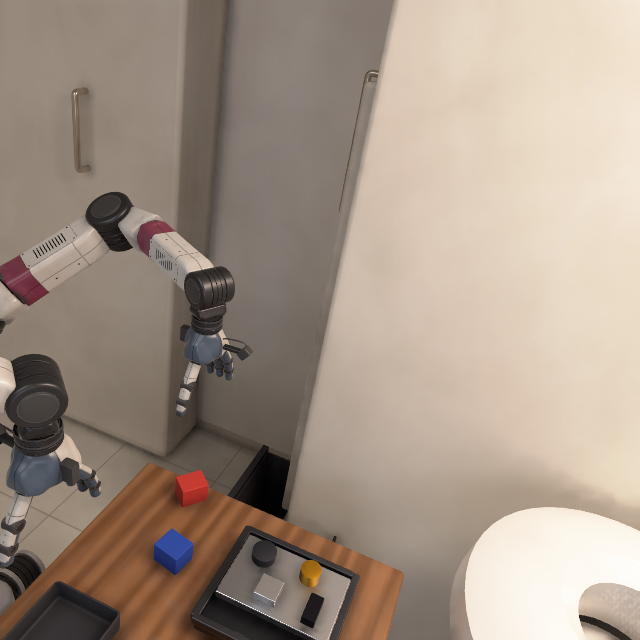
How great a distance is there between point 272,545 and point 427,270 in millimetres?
636

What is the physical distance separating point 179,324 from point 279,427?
65.5cm

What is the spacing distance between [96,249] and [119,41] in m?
0.878

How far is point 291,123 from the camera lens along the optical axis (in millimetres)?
1848

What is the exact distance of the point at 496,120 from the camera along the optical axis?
39.17 inches

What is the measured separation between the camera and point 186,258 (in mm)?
1030

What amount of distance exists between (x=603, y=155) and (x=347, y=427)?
831 millimetres

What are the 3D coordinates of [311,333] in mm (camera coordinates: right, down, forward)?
(-33, 53, 2170)

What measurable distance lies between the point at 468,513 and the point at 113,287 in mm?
1486

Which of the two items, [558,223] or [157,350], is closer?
[558,223]

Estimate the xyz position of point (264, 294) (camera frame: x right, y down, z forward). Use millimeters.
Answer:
(-218, -100, 2171)

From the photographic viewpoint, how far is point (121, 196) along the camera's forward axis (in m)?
1.154

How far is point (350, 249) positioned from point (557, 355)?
483 millimetres

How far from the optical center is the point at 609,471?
1.204 m

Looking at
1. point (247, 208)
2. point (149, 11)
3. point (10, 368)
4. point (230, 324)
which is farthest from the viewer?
point (230, 324)

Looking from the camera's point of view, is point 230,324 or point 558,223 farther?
point 230,324

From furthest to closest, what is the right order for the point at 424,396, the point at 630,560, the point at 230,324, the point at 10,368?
the point at 230,324, the point at 424,396, the point at 630,560, the point at 10,368

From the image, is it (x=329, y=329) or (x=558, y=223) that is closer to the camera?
(x=558, y=223)

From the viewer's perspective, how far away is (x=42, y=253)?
111.2 cm

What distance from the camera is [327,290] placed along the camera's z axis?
134.1 centimetres

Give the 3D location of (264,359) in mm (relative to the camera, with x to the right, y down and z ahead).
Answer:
(-232, 165, 2306)

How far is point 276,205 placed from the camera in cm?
199.3

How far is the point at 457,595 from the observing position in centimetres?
99.1
